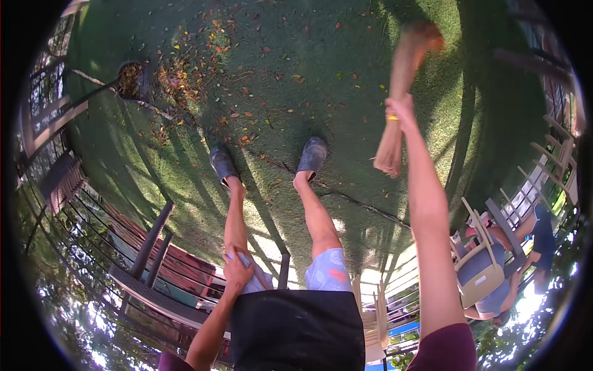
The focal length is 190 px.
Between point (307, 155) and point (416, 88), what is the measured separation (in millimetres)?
592

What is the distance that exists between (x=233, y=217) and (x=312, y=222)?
0.332 metres

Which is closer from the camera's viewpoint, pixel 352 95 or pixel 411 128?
pixel 411 128

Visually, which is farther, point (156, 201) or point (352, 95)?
point (156, 201)

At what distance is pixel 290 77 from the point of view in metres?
0.674

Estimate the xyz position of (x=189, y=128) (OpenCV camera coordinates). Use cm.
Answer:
(-55.6, -25.7, 79.6)

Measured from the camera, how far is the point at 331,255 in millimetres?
492

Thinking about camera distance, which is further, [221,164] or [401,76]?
[221,164]

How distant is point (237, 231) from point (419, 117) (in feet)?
3.095

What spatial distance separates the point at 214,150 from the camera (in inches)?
32.30

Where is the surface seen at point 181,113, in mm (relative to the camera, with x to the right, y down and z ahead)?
(-588, -327, 749)

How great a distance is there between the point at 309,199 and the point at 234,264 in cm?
37.5

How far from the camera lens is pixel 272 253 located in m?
1.403

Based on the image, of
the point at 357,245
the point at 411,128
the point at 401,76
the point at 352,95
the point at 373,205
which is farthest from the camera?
the point at 357,245

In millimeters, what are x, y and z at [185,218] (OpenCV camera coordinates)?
(-884, 290, 1214)

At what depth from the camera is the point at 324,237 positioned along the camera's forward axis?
0.557 metres

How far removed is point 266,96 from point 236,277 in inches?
26.56

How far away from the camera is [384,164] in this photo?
42.5cm

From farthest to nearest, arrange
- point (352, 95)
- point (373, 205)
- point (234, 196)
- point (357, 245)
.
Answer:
point (357, 245), point (373, 205), point (234, 196), point (352, 95)

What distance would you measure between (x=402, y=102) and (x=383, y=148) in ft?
0.476

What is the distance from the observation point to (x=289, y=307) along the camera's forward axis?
0.389 meters

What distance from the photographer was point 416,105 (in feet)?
2.278

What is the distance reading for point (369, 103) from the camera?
739 millimetres
